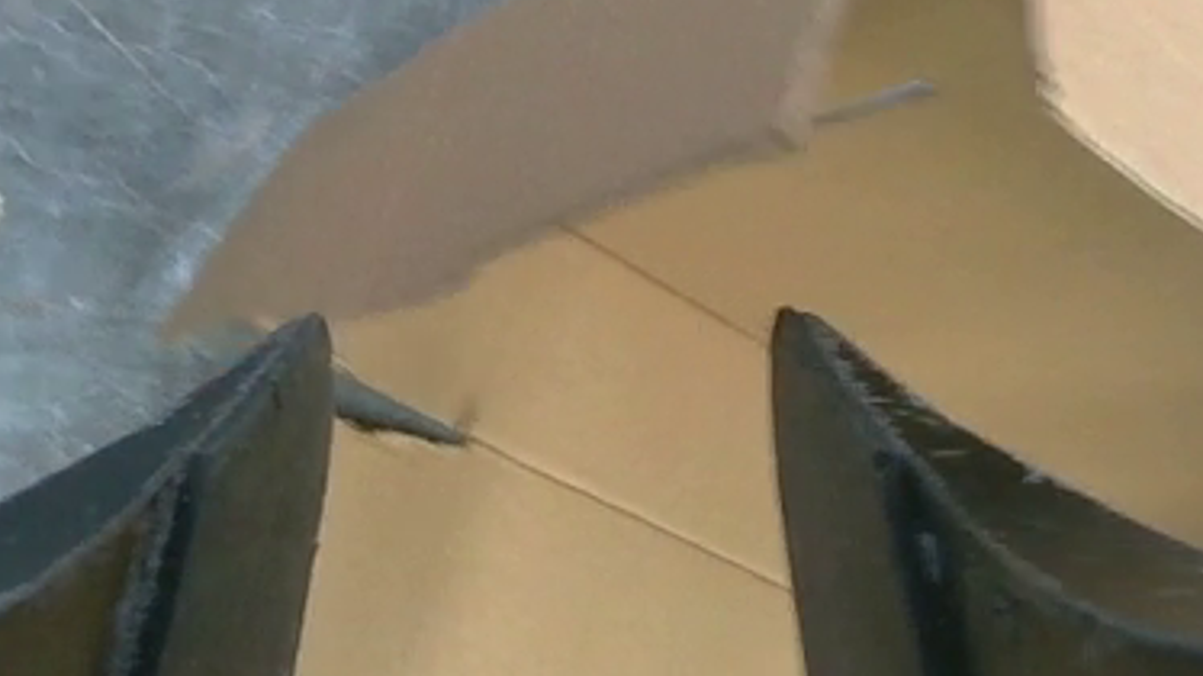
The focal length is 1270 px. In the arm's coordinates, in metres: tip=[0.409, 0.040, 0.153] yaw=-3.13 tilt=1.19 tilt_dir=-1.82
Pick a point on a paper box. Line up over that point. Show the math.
Paper box: at (950, 82)
Going straight down, the gripper lands at: (198, 420)
Offset right in the image ≈ 0.085 m
Offset up in the image ≈ 0.051 m
Image right, in the arm's axes = (cos(yaw), sin(yaw)) = (cos(-3.13), sin(-3.13)) = (-1.000, -0.012)
Image up, in the arm's axes = (-sin(yaw), cos(yaw)) = (0.012, -1.000)
Move = offset right × image right + offset up × image up = 0.085 × (-1.000, -0.012) + 0.051 × (0.012, -1.000) = (-0.084, -0.052) m
Goal = tip + move = (0.409, 0.040) + (-0.084, -0.052) = (0.325, -0.012) m
Distance to move = √((-0.084)² + (-0.052)²) = 0.099 m
Lined up before moving (within 0.02 m)? 0.099 ≥ 0.02, so no
